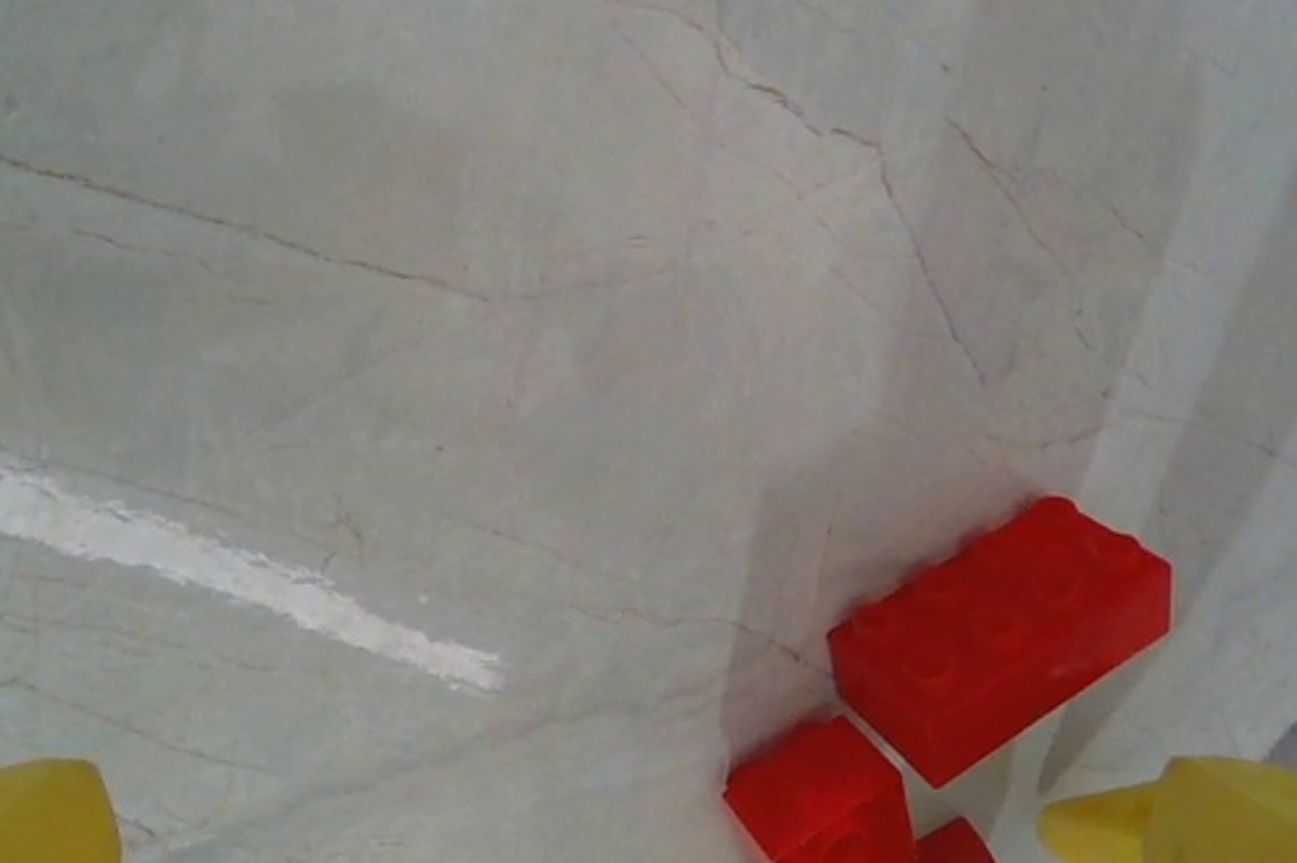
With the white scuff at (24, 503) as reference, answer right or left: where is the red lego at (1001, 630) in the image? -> right
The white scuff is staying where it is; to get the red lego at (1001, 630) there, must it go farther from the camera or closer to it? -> closer
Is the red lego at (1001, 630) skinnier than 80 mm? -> Yep
